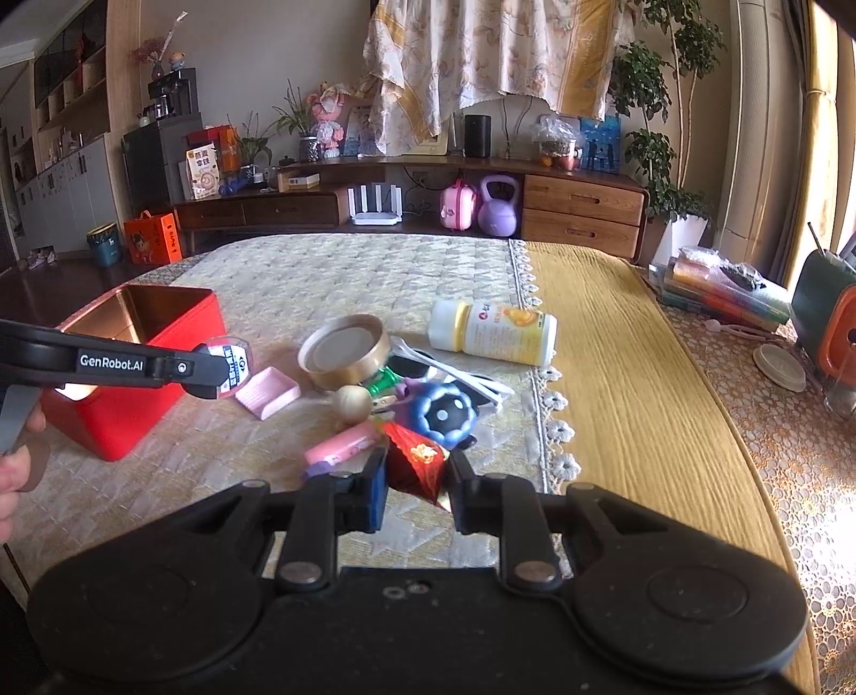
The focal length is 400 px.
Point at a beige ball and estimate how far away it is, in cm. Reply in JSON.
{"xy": [352, 404], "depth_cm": 27.0}
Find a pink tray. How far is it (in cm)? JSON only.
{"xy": [270, 393], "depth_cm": 31.5}
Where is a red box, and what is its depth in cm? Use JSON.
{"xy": [134, 414], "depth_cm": 25.7}
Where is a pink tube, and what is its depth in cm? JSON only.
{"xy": [343, 447], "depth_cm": 25.2}
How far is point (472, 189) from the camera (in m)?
1.616
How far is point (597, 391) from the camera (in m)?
0.313
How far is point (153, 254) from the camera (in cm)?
202.4
